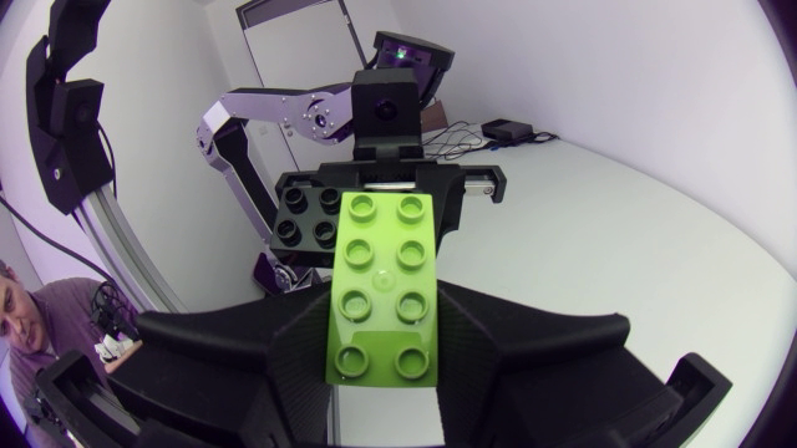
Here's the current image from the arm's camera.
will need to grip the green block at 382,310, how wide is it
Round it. 3 cm
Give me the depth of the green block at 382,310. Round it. 9 cm
